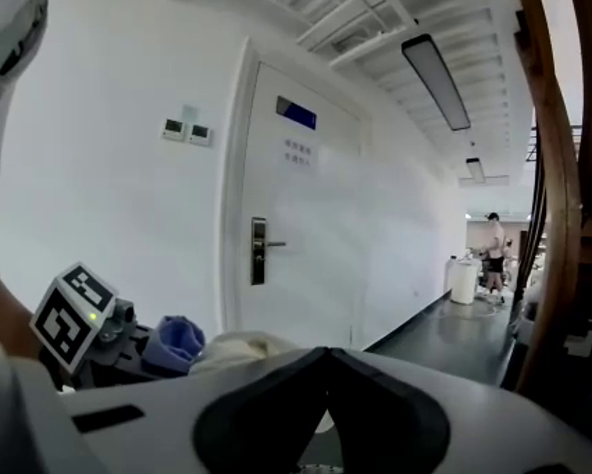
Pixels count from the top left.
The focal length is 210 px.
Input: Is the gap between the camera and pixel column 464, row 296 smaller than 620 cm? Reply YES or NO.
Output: YES
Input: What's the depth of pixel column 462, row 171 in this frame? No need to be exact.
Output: approx. 320 cm
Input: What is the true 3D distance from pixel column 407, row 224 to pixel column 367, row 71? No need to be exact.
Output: approx. 156 cm
